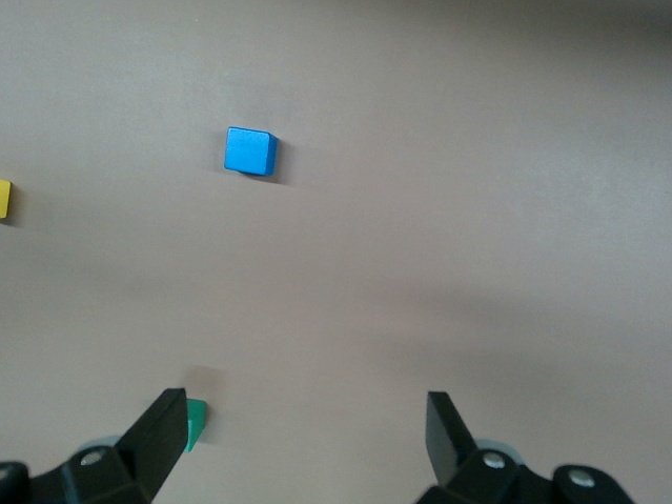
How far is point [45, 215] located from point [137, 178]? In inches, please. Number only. 5.5
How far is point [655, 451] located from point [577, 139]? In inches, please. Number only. 17.8
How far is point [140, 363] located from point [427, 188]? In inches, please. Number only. 18.3
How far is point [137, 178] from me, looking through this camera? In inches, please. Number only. 20.9
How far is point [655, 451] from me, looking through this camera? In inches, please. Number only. 22.3
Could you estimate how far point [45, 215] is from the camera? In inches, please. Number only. 21.4
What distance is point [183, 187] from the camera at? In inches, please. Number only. 20.9
